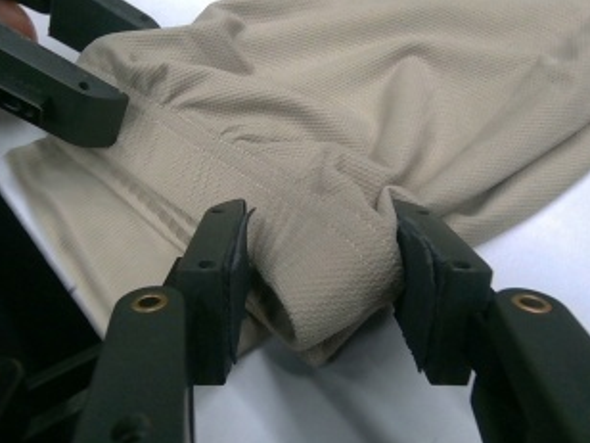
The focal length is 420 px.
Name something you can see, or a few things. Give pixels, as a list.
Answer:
- band [322,271]

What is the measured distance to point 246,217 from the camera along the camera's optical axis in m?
0.09

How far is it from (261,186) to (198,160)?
22 millimetres

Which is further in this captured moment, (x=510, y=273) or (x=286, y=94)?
(x=286, y=94)

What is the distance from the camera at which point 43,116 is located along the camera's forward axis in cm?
10.1

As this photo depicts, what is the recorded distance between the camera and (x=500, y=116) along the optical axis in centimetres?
12.9

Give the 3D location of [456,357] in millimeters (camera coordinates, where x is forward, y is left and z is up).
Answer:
(75, -29, -24)

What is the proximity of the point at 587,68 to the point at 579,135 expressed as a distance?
27 millimetres

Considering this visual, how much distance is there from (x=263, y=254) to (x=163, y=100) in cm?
6.4

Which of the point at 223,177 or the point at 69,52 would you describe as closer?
the point at 223,177

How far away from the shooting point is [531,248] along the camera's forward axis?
0.10m

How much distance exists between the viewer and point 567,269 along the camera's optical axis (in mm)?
111

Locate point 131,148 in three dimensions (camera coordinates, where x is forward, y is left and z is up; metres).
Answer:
(0.121, 0.048, 0.021)

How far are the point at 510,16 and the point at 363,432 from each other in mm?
163

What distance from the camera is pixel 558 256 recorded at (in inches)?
4.17

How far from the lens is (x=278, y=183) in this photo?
101 millimetres

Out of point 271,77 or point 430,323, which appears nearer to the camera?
point 430,323

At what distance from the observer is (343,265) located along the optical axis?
85mm
